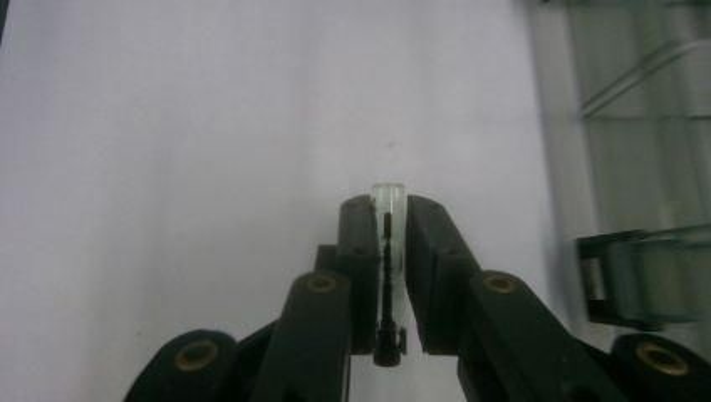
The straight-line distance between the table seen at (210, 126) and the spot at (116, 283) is 2.4 in.
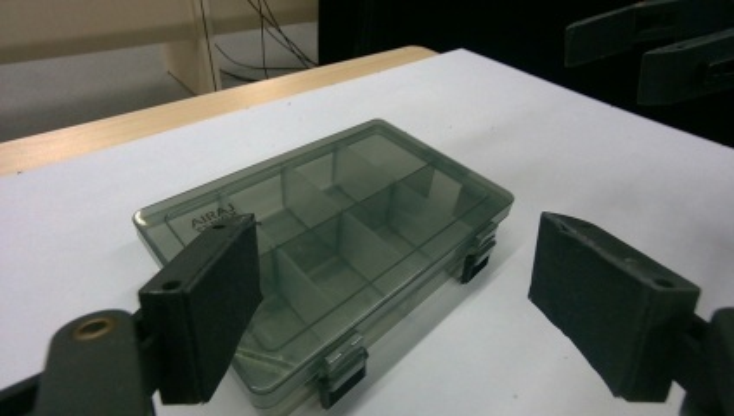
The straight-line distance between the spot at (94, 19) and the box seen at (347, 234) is 60.6 in.
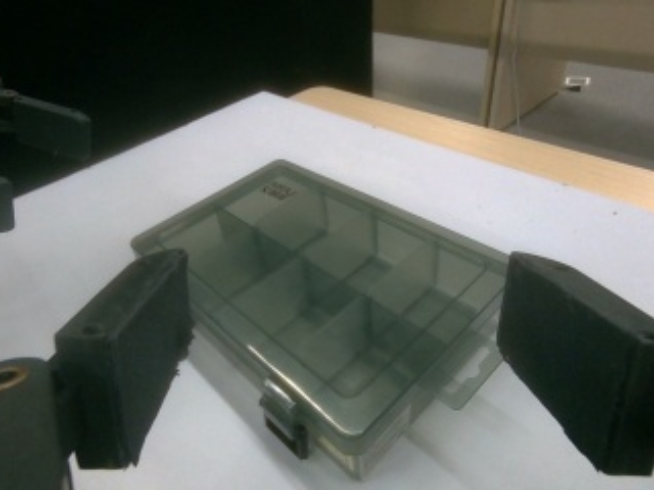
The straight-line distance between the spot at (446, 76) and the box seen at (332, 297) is 93.2 in.
